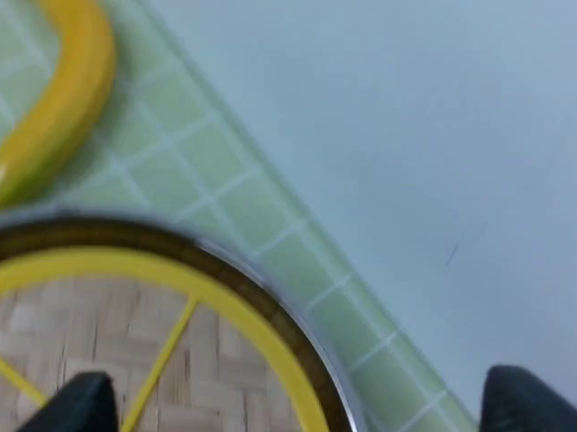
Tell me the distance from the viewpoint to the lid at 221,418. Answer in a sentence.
The distance between the camera and the lid at 221,418 comes out to 37 centimetres.
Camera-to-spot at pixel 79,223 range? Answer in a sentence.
The distance between the camera and the spot at pixel 79,223 comes out to 40 centimetres.
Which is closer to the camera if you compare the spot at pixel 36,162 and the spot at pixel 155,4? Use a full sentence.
Of the spot at pixel 155,4 and the spot at pixel 36,162, the one nearer the lens is the spot at pixel 36,162.
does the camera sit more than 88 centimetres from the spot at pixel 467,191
Nope.
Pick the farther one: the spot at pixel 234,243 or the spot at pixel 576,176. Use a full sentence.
Given the spot at pixel 234,243 and the spot at pixel 576,176, the farther one from the lens is the spot at pixel 234,243.
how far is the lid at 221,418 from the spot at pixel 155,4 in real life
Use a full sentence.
The direct distance between the spot at pixel 155,4 and the lid at 221,418 works out to 34 centimetres.
